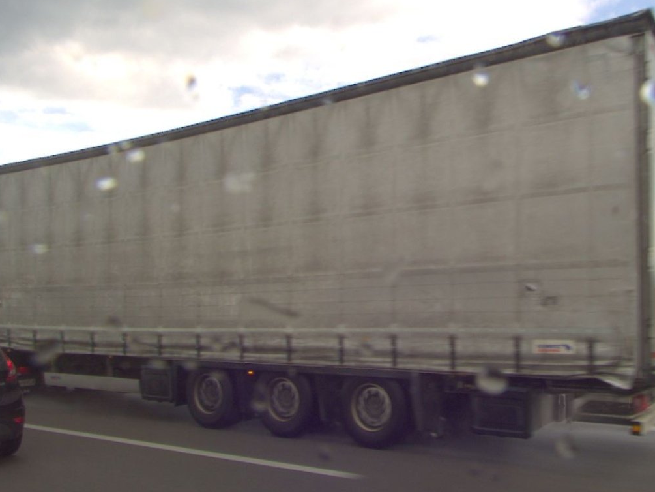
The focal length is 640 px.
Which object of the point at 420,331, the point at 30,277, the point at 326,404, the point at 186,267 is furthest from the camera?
the point at 30,277

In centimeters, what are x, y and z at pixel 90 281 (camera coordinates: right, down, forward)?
(-358, 55, 1018)

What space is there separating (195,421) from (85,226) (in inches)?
137

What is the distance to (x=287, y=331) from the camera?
7710 millimetres

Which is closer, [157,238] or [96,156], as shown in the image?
[157,238]

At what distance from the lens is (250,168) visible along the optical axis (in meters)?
8.40

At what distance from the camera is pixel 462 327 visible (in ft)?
20.6

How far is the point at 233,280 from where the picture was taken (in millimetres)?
8342

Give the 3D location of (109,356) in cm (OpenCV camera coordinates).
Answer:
(-351, 174, 1071)

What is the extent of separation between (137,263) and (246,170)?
2.36m

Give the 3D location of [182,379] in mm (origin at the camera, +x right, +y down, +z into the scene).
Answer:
(-2300, 2062, 10388)

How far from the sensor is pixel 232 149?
8618 mm

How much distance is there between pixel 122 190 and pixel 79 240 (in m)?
1.21

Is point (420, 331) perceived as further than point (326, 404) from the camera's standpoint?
No

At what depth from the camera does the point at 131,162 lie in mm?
9844

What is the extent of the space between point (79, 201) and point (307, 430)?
532cm

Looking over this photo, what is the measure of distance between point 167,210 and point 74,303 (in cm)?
251

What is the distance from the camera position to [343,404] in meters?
7.25

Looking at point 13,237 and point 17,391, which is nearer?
point 17,391

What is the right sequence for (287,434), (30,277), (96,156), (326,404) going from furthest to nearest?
(30,277)
(96,156)
(287,434)
(326,404)

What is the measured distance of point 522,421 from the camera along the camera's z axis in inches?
295

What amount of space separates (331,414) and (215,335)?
6.52 ft

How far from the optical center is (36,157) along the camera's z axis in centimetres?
1123
